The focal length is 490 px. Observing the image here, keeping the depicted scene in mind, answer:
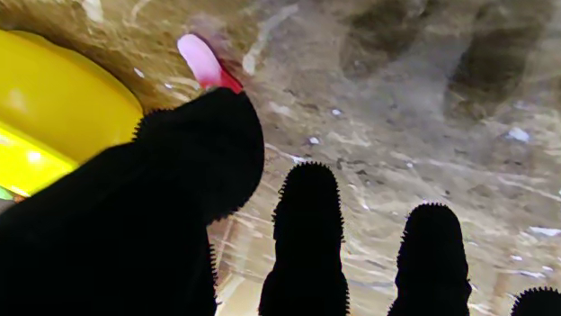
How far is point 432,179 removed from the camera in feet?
0.583

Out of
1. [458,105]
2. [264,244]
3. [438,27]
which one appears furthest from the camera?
[264,244]

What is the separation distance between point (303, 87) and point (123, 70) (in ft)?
0.257

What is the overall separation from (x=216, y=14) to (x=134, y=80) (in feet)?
0.238

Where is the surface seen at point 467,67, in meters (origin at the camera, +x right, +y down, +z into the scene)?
(0.044, -0.021, 0.118)

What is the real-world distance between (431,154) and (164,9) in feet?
0.311

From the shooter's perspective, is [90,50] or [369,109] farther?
[90,50]

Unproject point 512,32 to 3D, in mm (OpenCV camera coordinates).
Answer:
(48, -26, 104)

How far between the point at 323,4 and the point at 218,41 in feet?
0.137

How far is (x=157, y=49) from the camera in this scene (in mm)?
165

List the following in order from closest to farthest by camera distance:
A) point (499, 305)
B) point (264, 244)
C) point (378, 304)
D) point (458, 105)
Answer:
point (458, 105) → point (499, 305) → point (264, 244) → point (378, 304)

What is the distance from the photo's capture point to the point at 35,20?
179 millimetres

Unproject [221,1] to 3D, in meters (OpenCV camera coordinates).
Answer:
(-0.015, -0.041, 0.129)

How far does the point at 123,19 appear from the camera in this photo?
0.509 feet

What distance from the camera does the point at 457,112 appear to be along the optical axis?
136 mm

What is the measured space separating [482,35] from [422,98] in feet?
0.099

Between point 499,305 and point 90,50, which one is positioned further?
point 499,305

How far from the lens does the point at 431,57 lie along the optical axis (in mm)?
119

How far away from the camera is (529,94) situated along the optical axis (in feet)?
0.390

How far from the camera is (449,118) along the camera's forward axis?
0.459 feet

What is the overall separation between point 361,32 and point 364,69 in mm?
15

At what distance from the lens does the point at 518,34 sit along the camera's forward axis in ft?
0.340
